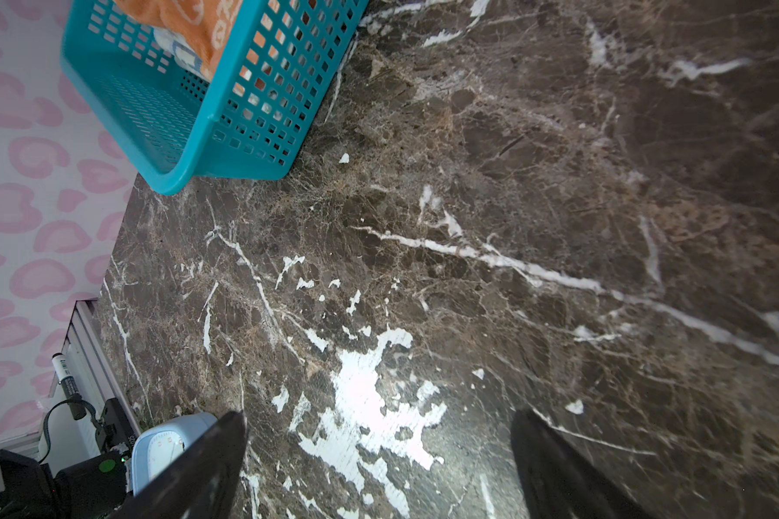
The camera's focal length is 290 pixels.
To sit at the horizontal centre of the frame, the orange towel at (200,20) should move right.
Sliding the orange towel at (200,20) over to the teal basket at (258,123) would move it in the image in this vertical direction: down.
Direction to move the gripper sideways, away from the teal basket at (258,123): right.
